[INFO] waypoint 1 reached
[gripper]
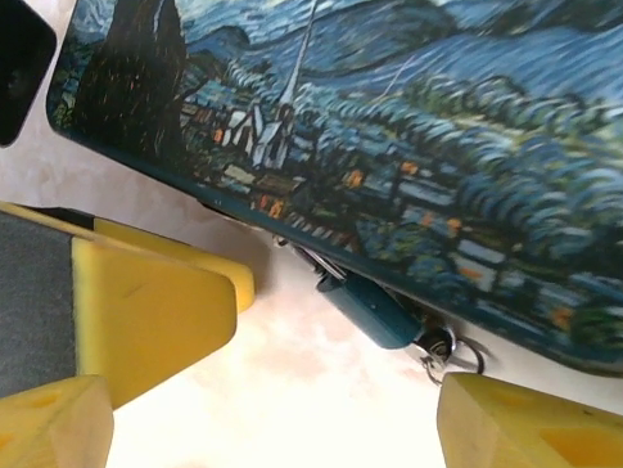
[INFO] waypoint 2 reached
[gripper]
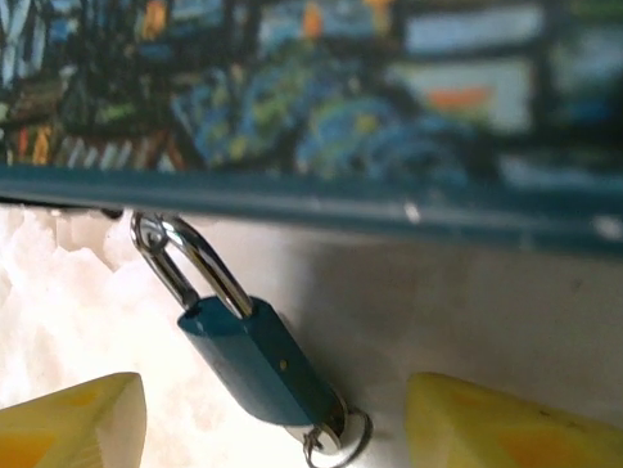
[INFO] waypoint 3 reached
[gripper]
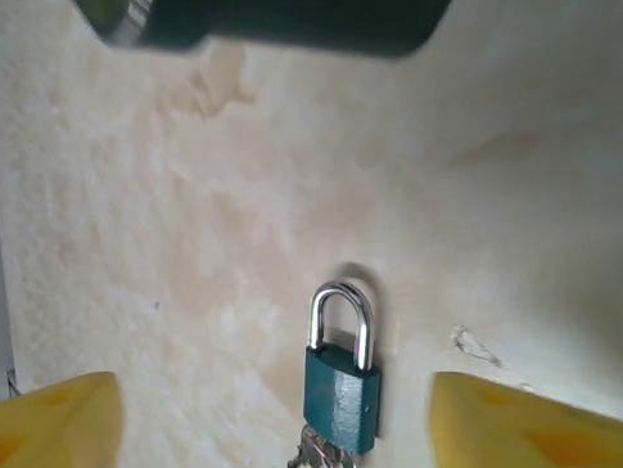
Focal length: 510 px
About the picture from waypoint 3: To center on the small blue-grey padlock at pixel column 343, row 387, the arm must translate right.
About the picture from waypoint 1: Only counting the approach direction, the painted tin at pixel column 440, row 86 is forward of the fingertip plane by 0.012m.
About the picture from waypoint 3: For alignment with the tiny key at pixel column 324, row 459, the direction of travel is right.
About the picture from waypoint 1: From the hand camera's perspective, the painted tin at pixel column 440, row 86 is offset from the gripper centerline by 0.055m up.
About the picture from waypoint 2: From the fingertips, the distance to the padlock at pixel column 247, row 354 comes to 0.013m.
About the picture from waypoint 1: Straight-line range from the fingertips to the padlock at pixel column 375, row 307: 0.051m.
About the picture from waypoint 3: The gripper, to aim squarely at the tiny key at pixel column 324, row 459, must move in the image down.
